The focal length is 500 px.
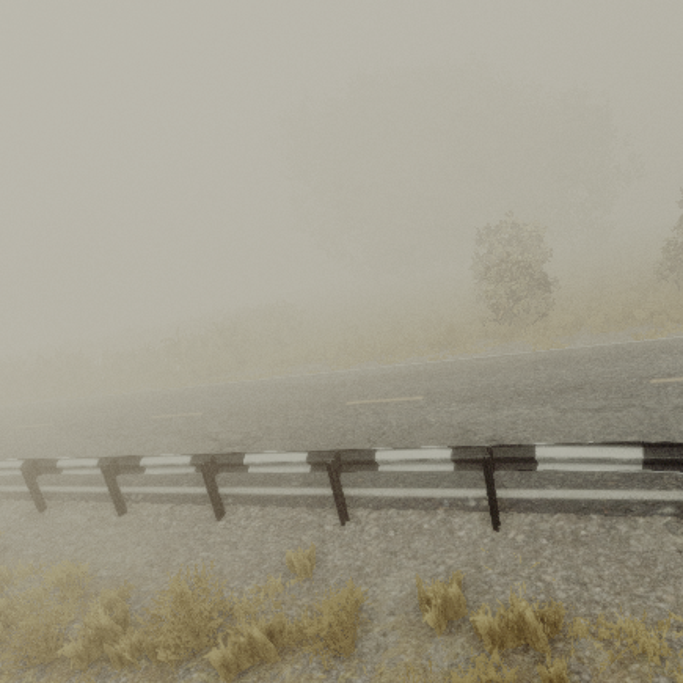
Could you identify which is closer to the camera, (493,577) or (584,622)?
(584,622)

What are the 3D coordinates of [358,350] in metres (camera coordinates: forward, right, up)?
(16.58, 0.65, -0.36)

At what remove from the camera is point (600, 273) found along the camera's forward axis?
23.9 metres

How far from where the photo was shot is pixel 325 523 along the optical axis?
20.7 feet

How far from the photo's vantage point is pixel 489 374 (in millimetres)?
10606

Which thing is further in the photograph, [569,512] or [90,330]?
[90,330]

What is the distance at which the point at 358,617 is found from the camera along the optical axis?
4.17m

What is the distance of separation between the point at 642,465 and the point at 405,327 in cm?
1606

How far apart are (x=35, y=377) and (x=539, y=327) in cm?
2397

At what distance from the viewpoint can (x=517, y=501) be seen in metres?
5.53

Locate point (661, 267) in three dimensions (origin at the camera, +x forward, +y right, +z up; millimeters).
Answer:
(17153, 11452, 2621)

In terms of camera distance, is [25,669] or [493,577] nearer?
[493,577]

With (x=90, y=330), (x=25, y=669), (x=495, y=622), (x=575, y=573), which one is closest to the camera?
(x=495, y=622)

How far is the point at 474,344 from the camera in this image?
15341 millimetres

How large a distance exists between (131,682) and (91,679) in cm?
46

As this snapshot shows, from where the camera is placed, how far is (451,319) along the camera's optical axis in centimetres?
1930

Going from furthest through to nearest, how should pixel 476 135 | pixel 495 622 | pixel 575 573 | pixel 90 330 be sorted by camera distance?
pixel 90 330 > pixel 476 135 > pixel 575 573 > pixel 495 622

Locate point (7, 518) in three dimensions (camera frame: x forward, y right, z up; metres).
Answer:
(9.30, -5.87, -3.19)

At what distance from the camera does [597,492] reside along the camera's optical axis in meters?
5.25

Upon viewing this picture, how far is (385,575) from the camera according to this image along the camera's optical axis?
196 inches

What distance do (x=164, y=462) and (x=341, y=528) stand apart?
317cm

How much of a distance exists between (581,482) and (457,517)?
151 cm
